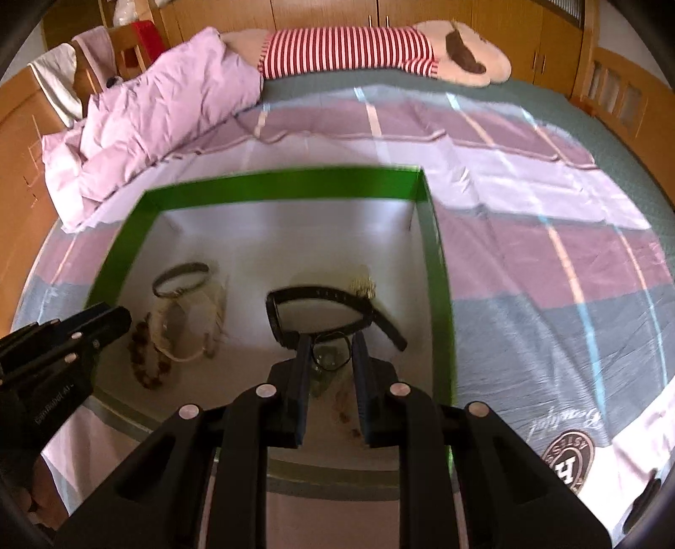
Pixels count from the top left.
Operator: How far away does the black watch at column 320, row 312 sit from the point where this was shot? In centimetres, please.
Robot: 20.6 centimetres
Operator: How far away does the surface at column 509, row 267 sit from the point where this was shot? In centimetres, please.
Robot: 21.1 centimetres
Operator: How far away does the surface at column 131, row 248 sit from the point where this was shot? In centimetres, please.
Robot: 20.5 centimetres
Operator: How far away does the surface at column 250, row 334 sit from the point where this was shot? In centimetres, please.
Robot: 20.1 centimetres
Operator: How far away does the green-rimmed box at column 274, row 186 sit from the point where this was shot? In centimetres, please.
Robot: 20.9 centimetres
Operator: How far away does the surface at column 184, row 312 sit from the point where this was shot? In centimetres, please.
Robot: 20.1 centimetres
